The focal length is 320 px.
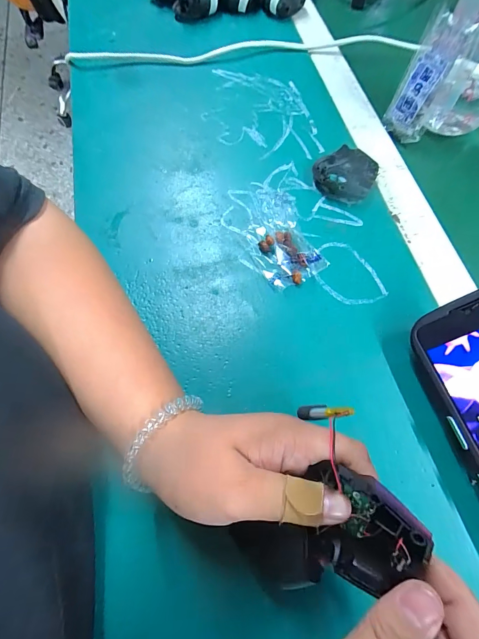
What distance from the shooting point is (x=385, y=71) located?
417 mm

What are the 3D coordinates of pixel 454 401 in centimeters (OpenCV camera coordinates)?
(14.6, 5.5, 21.6)

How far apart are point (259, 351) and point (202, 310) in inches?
2.37

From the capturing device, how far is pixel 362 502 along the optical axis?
151mm

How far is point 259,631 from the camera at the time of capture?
0.19m

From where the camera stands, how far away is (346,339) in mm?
261

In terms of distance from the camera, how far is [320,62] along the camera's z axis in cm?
40.7

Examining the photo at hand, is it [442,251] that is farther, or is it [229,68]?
[229,68]

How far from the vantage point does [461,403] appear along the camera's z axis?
0.21 meters

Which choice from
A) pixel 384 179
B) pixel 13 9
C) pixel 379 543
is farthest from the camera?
pixel 13 9

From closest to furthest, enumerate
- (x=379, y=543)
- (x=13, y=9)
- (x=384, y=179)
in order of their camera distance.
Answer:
(x=379, y=543), (x=384, y=179), (x=13, y=9)

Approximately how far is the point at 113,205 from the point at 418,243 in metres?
0.30

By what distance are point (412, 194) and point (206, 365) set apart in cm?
26.0

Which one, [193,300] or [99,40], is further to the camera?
[99,40]

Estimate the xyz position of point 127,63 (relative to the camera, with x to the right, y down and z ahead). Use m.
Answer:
(-0.140, -0.323, 0.405)

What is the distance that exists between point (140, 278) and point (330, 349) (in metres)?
0.18

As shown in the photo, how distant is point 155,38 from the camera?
431 mm

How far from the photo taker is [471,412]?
0.21 metres

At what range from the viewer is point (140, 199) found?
32.6 centimetres

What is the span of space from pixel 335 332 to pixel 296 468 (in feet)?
0.43

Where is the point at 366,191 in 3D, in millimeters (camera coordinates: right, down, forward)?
(123, -123, 307)

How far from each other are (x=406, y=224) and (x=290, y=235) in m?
0.11

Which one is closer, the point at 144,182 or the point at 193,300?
the point at 193,300
